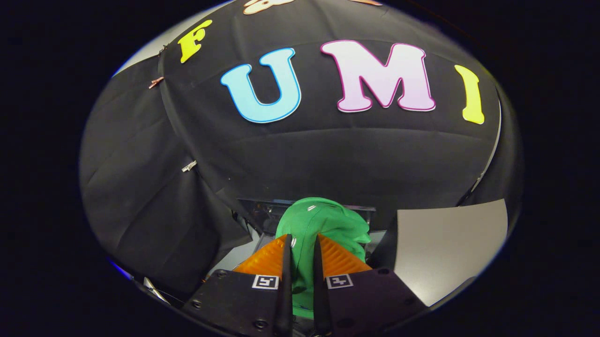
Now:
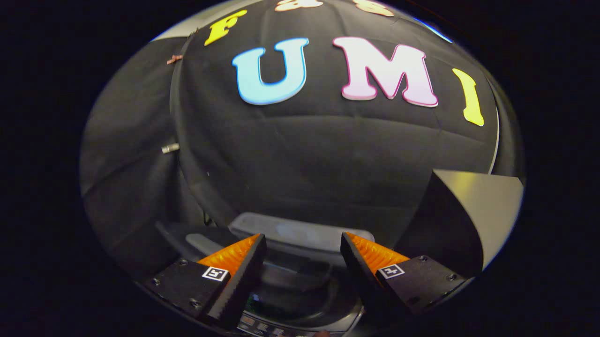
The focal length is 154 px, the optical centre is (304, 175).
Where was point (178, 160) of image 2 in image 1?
[199, 173]
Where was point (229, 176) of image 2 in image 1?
[250, 181]
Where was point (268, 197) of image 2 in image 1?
[287, 194]
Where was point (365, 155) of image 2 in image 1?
[364, 159]
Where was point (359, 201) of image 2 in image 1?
[363, 194]
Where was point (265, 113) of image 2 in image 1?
[269, 130]
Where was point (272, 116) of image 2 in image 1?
[276, 132]
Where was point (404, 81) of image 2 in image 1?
[401, 87]
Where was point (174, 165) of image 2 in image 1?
[197, 179]
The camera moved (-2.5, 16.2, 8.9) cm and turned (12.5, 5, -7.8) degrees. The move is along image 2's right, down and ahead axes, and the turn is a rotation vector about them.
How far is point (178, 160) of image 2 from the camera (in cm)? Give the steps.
Same point in image 1: (199, 173)
Lens distortion: too large to triangulate
Depth by eye ≈ 68.0 cm
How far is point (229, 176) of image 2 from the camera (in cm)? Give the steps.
Same point in image 1: (250, 181)
Lens distortion: too large to triangulate
Depth by eye ≈ 70.4 cm
